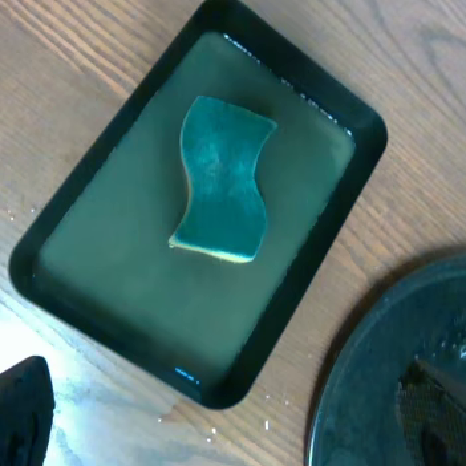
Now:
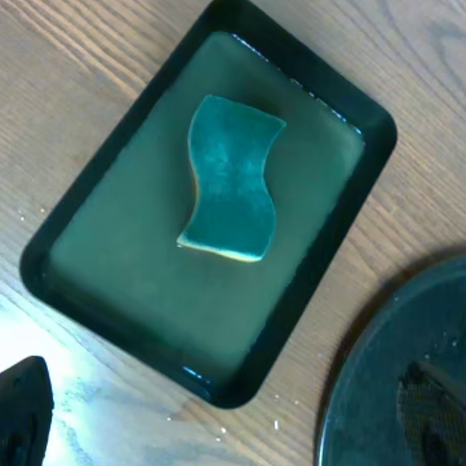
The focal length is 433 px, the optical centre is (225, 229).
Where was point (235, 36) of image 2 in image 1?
[227, 37]
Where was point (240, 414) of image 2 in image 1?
[231, 415]
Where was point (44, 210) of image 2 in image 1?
[34, 210]
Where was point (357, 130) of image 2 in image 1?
[348, 132]
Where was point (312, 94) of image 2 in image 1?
[304, 96]
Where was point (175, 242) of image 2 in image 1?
[167, 242]
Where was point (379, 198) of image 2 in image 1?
[369, 199]
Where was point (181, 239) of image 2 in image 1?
[172, 240]
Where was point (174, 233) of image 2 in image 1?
[166, 233]
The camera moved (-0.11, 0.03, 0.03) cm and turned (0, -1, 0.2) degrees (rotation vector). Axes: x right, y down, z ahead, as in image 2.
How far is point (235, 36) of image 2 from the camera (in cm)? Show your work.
Match in image 1: (227, 37)
Lens distortion: small
Corrected for the turn = (227, 37) rotated by (0, 1, -0.2) degrees = (234, 37)
Disparity in x = 234 − 235 = -1 px, too small to triangulate
Depth by eye ≈ 36.5 cm
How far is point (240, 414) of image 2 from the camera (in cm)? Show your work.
Match in image 1: (231, 415)
Lens distortion: small
Corrected for the turn = (231, 415) rotated by (0, 1, -0.2) degrees = (239, 415)
Disparity in x = 239 − 240 = -1 px, too small to triangulate
Depth by eye ≈ 34.0 cm
